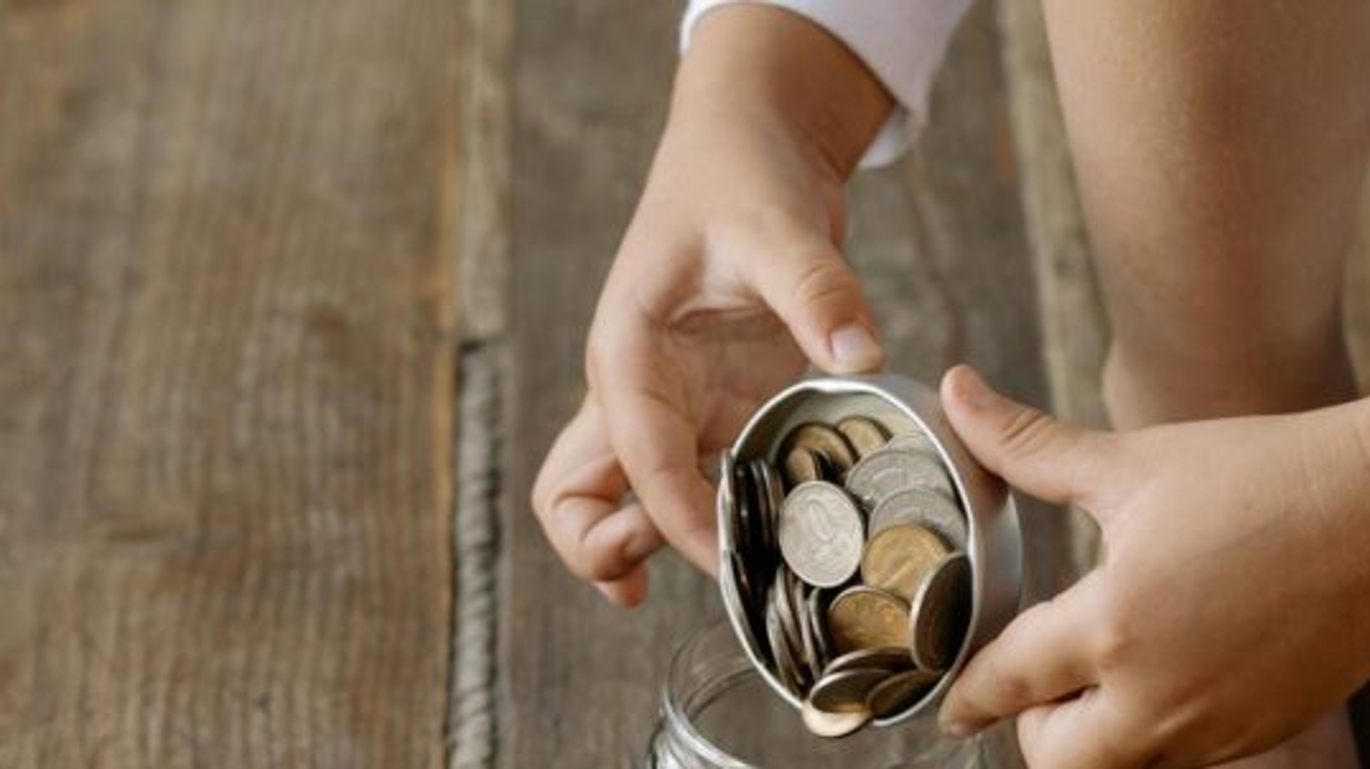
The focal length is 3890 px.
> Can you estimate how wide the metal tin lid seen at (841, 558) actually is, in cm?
It's about 6.9 centimetres across.
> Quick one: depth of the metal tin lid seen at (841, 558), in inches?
It's about 30.1 inches away.
